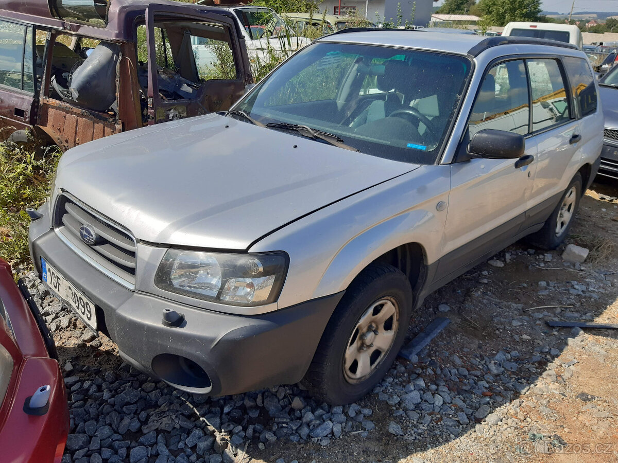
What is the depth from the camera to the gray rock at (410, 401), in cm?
263.1
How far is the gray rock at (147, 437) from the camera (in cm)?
227.7
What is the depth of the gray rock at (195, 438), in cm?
229.1
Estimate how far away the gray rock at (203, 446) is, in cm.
225.5
